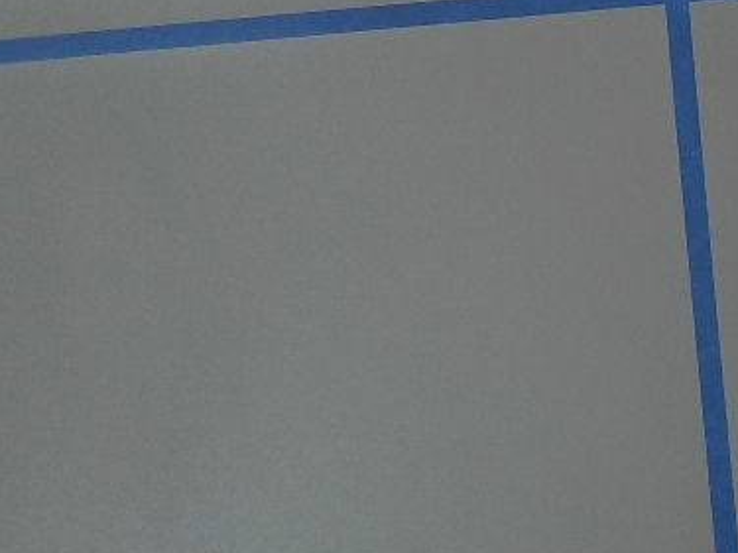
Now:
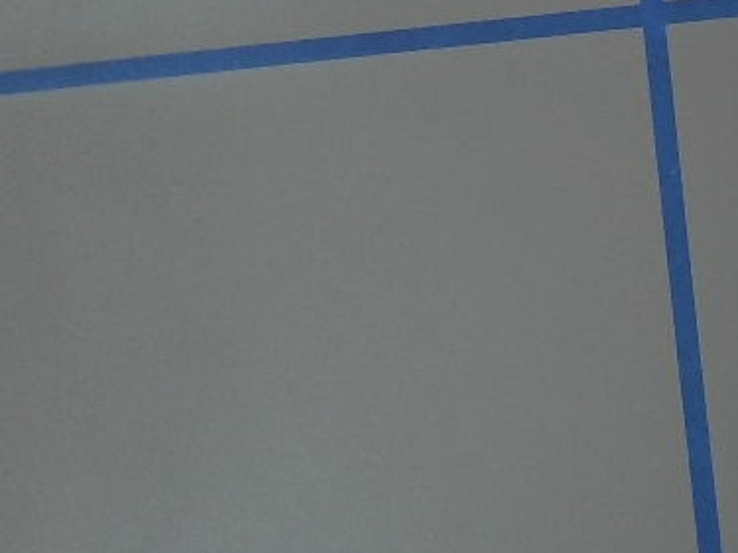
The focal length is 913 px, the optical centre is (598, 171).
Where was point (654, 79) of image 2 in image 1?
[676, 58]
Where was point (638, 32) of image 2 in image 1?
[660, 9]
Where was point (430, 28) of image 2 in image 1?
[445, 2]
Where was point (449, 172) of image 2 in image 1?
[464, 151]
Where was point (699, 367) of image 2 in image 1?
[718, 354]
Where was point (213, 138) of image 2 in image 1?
[220, 113]
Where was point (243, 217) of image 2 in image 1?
[250, 194]
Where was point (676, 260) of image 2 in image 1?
[695, 245]
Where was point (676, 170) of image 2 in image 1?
[697, 152]
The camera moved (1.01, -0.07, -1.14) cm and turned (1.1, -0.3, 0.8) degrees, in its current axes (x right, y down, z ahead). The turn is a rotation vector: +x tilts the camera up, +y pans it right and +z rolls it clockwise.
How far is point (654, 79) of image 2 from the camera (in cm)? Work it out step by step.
In image 1: (676, 58)
Lens distortion: small
Without the rotation = (676, 58) rotated by (-1.1, 0.3, -0.8) degrees = (679, 75)
Disparity in x = 679 - 654 = 25 px
Pixels from centre = 679 - 598 = 81 px
Depth = (focal length * move right - pixels from centre * move ahead) / disparity = (913 * 1.01 - 81 * (-1.14)) / 25 = (922.13 - (-92.34)) / 25 = 1014.47 / 25 = 40.6 cm
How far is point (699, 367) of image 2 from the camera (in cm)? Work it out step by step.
In image 1: (718, 354)
Lens distortion: small
Without the rotation = (718, 354) rotated by (-1.1, 0.3, -0.8) degrees = (726, 371)
Disparity in x = 726 - 699 = 27 px
Pixels from centre = 726 - 598 = 128 px
Depth = (focal length * move right - pixels from centre * move ahead) / disparity = (913 * 1.01 - 128 * (-1.14)) / 27 = (922.13 - (-145.92)) / 27 = 1068.05 / 27 = 39.6 cm
